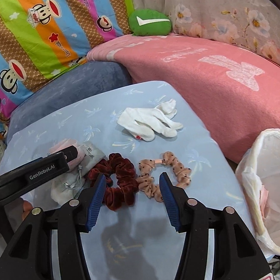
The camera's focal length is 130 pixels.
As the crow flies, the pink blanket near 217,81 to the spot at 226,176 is 24 cm.
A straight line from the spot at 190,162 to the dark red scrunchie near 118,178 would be 11 cm long.
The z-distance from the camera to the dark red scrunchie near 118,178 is 17 cm.
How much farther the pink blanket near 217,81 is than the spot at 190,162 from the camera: 8 cm.
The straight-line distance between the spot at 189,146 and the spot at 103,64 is 65 cm.
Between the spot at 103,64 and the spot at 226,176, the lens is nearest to the spot at 226,176.
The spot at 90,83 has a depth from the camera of 56 cm.
